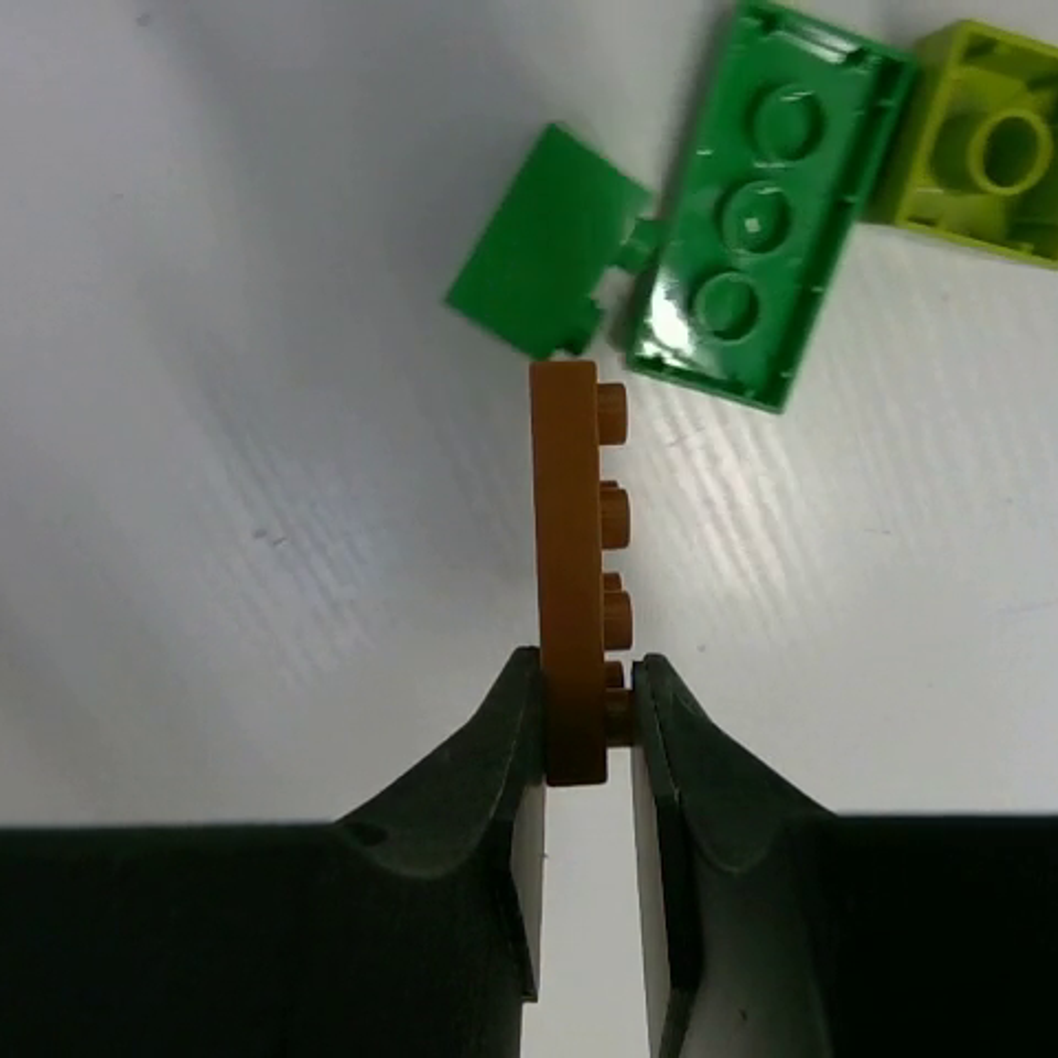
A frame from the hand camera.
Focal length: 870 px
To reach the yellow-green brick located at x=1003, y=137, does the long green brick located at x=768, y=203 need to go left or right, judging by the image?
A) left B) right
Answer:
B
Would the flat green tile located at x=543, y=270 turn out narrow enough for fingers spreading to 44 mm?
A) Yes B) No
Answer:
A
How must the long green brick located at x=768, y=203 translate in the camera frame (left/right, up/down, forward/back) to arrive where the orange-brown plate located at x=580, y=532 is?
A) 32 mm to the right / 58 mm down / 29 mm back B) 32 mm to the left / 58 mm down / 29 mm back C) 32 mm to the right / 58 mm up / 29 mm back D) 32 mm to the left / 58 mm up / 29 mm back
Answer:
B
